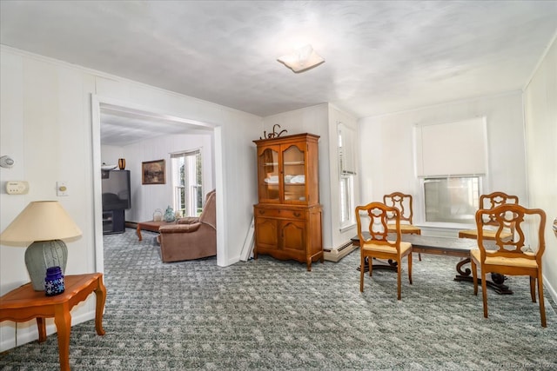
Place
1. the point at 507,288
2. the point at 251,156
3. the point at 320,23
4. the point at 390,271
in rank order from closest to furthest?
1. the point at 320,23
2. the point at 507,288
3. the point at 390,271
4. the point at 251,156

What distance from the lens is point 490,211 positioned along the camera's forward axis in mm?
2262

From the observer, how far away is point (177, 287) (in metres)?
3.22

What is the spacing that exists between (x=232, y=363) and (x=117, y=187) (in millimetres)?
6718

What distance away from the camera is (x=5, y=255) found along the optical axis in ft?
6.90

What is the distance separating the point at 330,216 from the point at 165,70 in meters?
2.92

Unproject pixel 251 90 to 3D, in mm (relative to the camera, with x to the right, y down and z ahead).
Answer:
(-338, -1209, 3361)

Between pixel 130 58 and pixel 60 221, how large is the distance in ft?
5.01

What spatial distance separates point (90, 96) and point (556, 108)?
434 cm

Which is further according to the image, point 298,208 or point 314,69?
point 298,208

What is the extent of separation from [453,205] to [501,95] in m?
1.75

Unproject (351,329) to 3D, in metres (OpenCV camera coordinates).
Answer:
(0.61, 1.21, 2.21)

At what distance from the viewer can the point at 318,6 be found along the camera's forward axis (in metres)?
1.76

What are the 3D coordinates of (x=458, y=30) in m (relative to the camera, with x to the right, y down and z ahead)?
(1.45, -1.25, 2.12)

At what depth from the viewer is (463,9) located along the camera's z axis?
72.7 inches

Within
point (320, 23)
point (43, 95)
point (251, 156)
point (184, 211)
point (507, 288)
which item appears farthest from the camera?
point (184, 211)

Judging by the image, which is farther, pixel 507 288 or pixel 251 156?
pixel 251 156

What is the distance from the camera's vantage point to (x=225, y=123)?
13.4 ft

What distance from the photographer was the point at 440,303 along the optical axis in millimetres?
2602

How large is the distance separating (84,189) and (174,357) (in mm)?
1761

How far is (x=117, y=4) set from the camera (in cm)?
169

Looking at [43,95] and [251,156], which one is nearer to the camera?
[43,95]

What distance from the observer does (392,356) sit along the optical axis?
1866 mm
